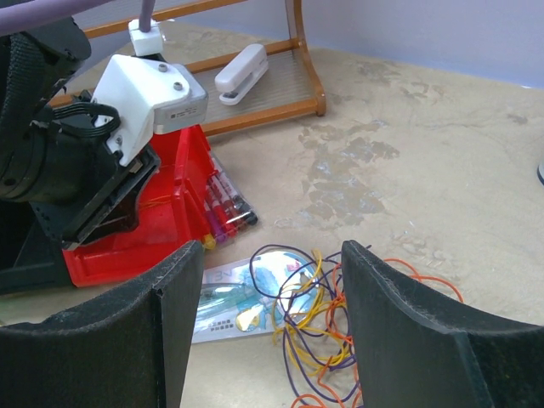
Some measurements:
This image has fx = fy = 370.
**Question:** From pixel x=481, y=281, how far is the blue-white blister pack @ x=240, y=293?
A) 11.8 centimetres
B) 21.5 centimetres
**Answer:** B)

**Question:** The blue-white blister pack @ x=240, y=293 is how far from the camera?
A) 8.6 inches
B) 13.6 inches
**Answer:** B)

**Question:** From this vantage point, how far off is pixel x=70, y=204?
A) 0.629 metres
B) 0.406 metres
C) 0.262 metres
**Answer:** C)

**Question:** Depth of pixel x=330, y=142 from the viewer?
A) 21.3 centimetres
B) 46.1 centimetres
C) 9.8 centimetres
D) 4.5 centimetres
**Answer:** B)

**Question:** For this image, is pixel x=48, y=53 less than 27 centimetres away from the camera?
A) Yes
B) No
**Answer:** A)

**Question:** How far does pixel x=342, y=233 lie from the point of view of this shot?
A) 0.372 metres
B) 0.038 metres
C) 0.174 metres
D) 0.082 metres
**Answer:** A)

